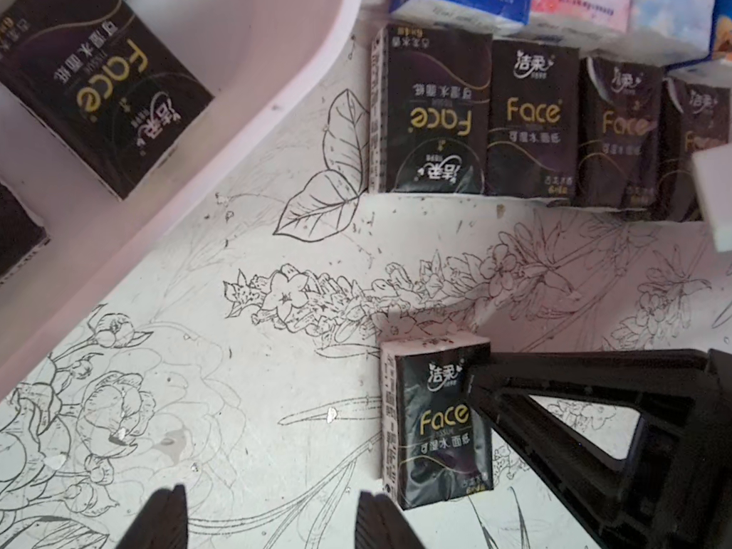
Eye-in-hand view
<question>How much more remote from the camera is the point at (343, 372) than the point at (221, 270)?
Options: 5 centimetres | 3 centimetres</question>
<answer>3 centimetres</answer>
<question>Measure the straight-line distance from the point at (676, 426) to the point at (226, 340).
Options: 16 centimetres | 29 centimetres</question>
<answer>16 centimetres</answer>
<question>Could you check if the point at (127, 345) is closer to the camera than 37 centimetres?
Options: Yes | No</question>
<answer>Yes</answer>
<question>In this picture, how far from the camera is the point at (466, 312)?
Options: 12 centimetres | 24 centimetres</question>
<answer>24 centimetres</answer>
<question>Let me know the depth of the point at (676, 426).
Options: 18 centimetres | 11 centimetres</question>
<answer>18 centimetres</answer>
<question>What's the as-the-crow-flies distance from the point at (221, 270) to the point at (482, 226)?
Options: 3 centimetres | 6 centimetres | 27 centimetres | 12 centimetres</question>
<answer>12 centimetres</answer>
